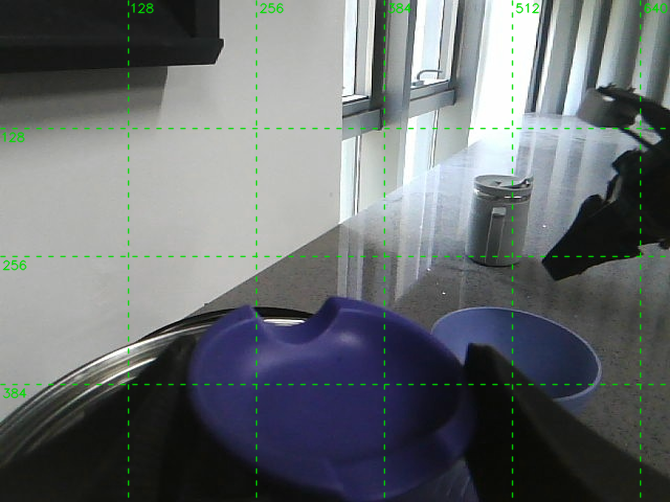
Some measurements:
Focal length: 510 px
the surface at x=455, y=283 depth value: 28.9 inches
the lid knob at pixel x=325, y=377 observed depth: 4.2 inches
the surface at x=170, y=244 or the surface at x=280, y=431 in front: the surface at x=280, y=431
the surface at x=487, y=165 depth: 54.3 inches
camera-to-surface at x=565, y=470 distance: 2.8 inches
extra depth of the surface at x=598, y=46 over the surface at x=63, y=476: 82.3 inches
